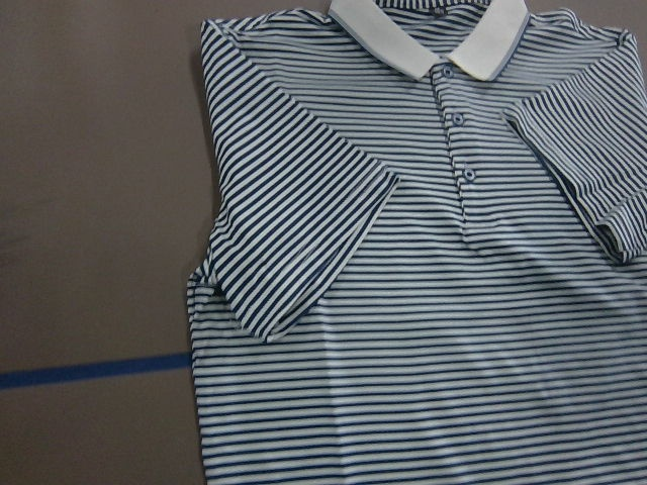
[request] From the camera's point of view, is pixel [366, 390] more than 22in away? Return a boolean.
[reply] false
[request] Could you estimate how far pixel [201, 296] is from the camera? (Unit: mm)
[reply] It's roughly 318mm from the lens.
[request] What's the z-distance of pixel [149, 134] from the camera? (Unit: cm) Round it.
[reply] Roughly 35cm.
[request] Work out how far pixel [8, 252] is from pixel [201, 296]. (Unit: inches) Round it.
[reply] The distance is about 5in.
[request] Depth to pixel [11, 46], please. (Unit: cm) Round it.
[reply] Looks like 35cm.
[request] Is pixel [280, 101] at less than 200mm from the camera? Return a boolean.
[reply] false
